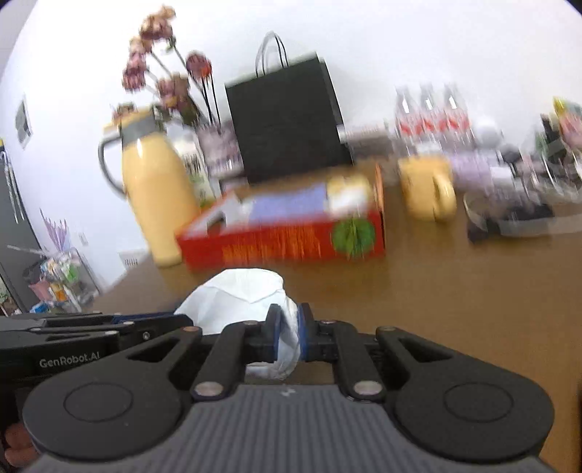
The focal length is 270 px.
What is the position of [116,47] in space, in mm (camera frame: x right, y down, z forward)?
(-669, -753, 672)

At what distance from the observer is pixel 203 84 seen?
0.483 m

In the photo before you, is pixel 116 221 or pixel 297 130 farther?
pixel 116 221

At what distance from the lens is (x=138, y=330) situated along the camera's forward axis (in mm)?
116

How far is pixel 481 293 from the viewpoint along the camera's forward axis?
0.745 feet

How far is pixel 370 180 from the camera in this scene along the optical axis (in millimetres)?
496

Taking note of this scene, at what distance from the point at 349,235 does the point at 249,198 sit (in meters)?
0.324

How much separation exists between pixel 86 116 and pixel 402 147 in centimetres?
128.1

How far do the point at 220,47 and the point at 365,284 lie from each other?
0.729 m

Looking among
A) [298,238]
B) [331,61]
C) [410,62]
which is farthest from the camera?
[331,61]

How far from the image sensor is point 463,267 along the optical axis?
272 mm

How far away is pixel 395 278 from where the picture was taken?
0.296 m

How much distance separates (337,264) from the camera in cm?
35.5

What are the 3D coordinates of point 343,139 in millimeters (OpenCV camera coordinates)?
(107, -208, 513)

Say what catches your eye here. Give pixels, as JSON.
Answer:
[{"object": "white cloth", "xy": [236, 295]}]

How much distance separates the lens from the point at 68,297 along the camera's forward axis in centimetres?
133.8

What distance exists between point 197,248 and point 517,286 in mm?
439

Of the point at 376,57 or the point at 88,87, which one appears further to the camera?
the point at 88,87
